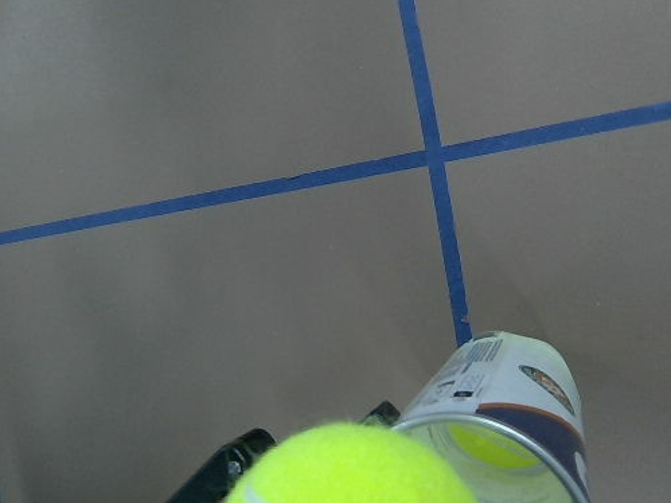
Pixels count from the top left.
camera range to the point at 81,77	45.3 cm
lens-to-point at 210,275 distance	43.9 cm
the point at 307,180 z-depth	41.2 cm
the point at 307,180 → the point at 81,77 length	19.6 cm
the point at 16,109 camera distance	47.2 cm
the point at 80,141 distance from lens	45.8 cm
